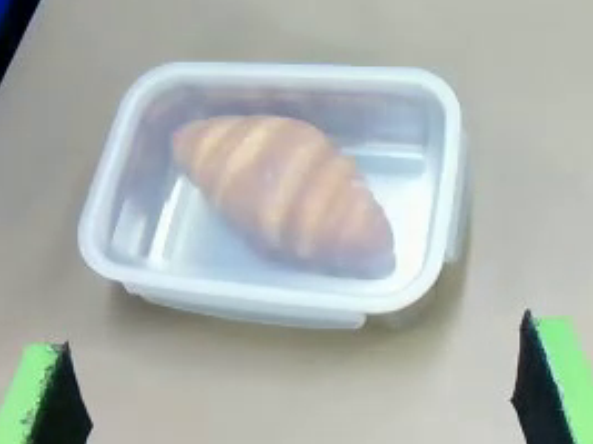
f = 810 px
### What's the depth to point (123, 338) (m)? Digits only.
0.449

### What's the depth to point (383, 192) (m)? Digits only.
0.454

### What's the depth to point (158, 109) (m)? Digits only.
0.449

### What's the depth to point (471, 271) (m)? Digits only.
0.421

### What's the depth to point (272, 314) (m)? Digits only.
0.406

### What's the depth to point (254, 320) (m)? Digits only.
0.436

